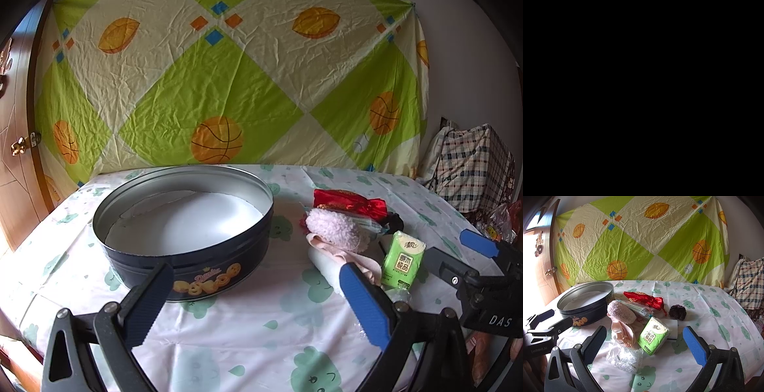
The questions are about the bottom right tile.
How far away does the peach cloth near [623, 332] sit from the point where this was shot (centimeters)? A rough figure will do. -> It's roughly 19 cm from the lens.
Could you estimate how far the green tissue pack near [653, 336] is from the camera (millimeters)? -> Around 169 mm.
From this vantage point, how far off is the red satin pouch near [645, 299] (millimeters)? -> About 253 mm from the camera.
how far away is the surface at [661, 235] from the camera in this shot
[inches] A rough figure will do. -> Close to 16 in.
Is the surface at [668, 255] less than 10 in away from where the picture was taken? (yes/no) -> no
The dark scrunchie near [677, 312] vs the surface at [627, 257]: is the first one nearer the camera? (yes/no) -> yes
